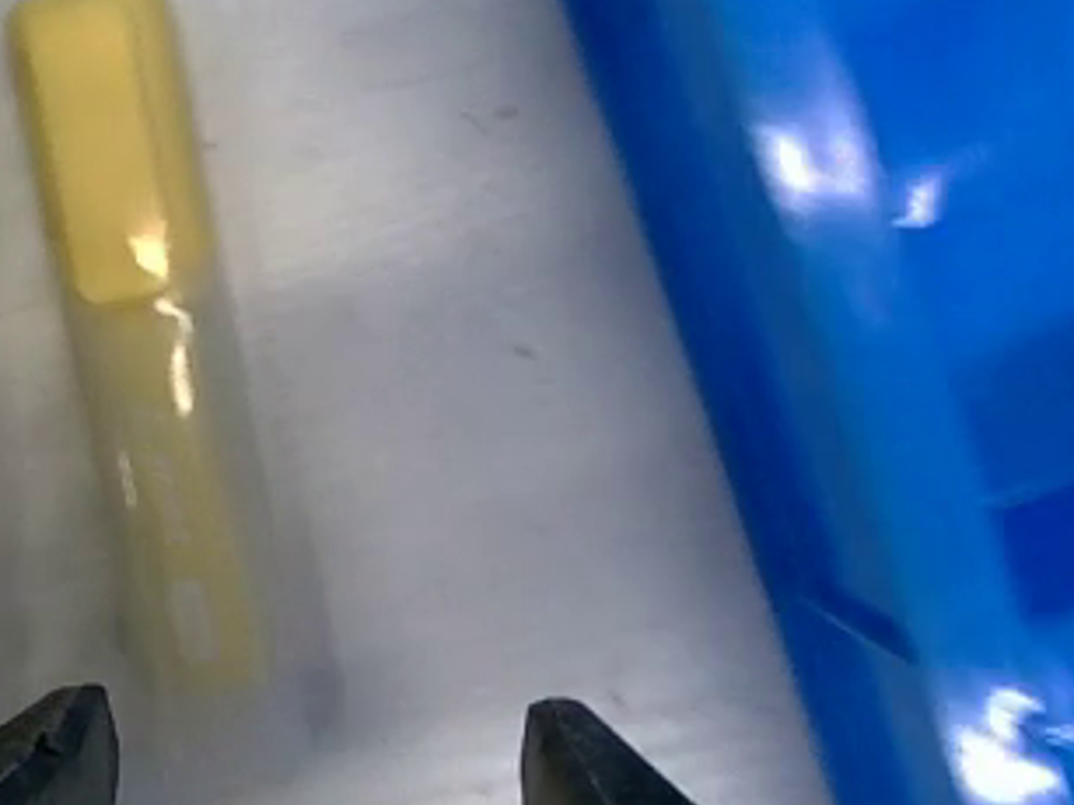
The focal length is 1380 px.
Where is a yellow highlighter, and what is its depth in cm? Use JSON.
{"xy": [96, 40], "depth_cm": 18.8}
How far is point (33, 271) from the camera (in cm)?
20.7
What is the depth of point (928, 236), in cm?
19.6
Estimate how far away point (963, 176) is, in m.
0.194
